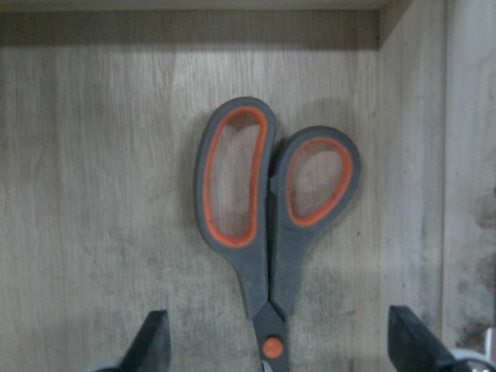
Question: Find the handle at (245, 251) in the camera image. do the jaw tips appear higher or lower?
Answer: lower

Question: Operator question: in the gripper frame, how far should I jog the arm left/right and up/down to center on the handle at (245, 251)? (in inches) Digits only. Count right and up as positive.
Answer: -0.6, 1.1

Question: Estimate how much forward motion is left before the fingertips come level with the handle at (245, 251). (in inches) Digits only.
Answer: 0.3

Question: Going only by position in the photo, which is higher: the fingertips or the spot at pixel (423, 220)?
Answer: the spot at pixel (423, 220)

